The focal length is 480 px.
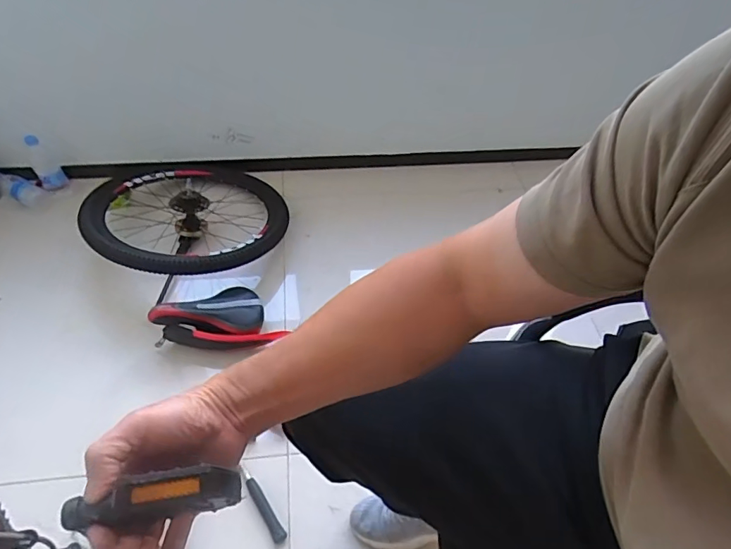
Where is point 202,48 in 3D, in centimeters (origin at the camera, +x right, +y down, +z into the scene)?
(-40.5, -56.2, 119.7)

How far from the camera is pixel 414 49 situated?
138.3cm

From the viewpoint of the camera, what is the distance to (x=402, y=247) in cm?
161.4

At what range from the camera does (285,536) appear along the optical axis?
88.6 cm

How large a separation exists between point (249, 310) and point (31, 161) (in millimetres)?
787

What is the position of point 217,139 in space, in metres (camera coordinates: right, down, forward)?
(-0.438, -0.400, 1.425)

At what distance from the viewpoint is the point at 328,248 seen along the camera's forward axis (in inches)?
59.31

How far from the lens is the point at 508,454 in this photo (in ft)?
1.429

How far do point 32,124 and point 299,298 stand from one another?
855mm

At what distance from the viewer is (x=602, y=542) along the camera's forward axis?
379mm

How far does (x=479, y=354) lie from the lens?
0.467 metres

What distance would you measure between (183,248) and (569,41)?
121.9 centimetres

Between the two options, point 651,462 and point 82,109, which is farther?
point 82,109

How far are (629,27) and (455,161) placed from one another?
0.587 meters

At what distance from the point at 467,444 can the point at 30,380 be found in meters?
1.047

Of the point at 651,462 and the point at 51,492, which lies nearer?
the point at 651,462

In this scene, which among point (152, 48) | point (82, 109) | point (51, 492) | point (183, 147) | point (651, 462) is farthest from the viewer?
point (183, 147)

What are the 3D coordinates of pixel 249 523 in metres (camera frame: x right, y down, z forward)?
(-0.213, 0.455, 0.881)

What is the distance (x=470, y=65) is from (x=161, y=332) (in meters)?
1.137

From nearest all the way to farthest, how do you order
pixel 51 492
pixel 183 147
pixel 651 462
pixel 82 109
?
pixel 651 462, pixel 51 492, pixel 82 109, pixel 183 147

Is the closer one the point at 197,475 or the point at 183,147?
the point at 197,475

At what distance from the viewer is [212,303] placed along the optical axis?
1124 millimetres

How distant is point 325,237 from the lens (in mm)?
1480
